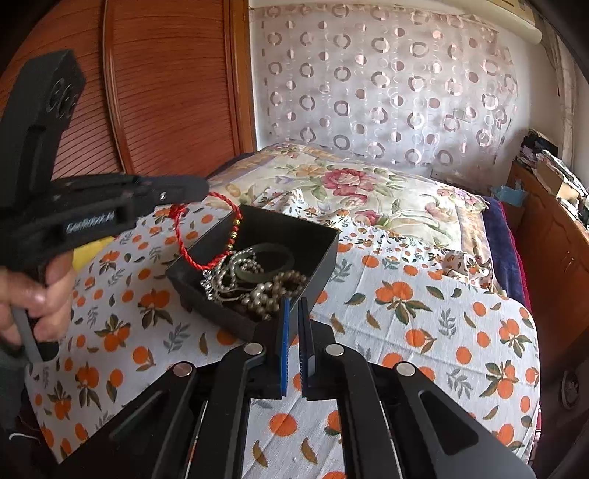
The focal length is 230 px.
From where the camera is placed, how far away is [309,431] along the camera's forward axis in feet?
0.437

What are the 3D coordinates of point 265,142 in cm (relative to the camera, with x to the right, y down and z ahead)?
(-29.0, -110.2, 216.9)

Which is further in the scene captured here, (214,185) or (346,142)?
(346,142)

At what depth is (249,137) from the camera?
2.103 m

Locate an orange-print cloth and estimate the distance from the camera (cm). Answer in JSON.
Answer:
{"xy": [423, 316], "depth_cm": 20.3}

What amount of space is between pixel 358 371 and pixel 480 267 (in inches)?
30.31

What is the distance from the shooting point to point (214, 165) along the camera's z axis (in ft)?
3.746

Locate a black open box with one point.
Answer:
(316,254)

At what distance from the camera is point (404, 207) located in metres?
0.857

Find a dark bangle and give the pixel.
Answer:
(272, 261)

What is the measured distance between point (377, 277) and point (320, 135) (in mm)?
1974

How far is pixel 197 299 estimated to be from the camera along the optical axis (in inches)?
7.22

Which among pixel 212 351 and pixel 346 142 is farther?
pixel 346 142

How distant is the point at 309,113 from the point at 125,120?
64.16 inches

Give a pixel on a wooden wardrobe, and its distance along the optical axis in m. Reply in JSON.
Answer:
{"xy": [165, 85], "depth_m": 0.671}

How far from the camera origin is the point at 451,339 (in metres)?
0.176

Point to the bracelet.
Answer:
(191,243)

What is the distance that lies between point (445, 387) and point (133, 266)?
41.0 centimetres

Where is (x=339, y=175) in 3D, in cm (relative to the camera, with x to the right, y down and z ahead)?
(23.4, -36.9, 108.7)

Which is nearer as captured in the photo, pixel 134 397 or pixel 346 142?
pixel 134 397

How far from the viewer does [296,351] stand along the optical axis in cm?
20.4

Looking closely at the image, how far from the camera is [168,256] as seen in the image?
28.9 cm
